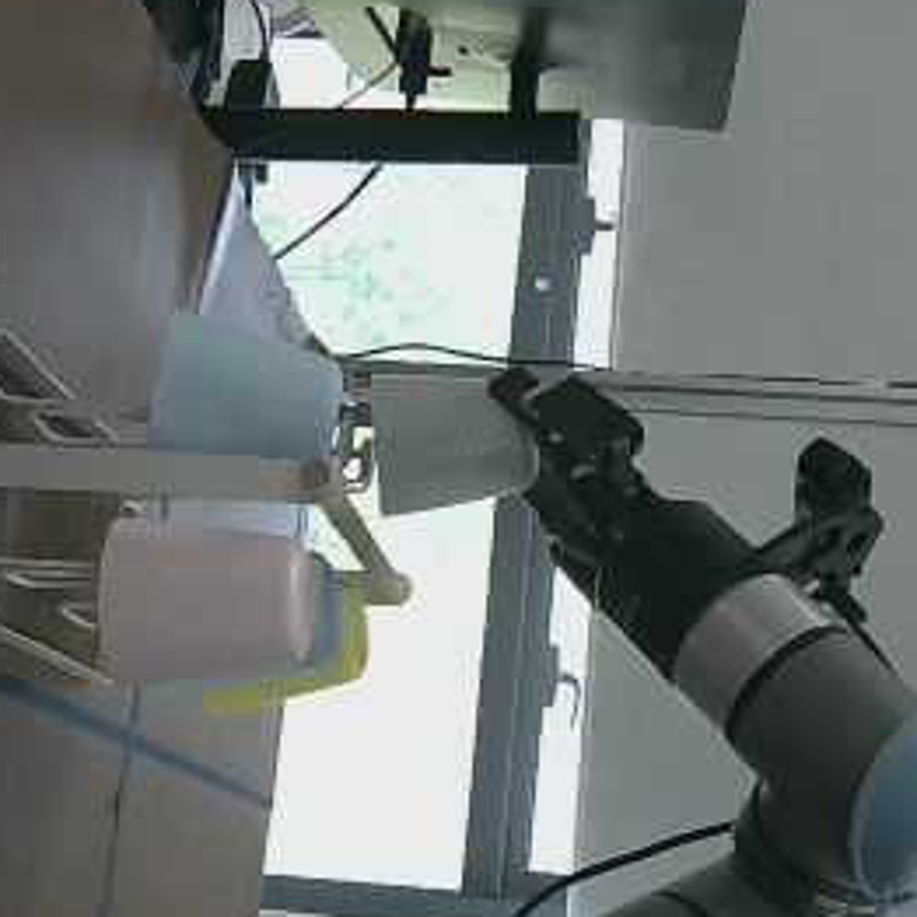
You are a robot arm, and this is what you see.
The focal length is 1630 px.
Find the distance between the cup at pixel (449, 446) and the camera. Roughly is fine. 786 millimetres
How wide is the cup at pixel (449, 446) where the fingers would close on it? Roughly is fine. 71 millimetres
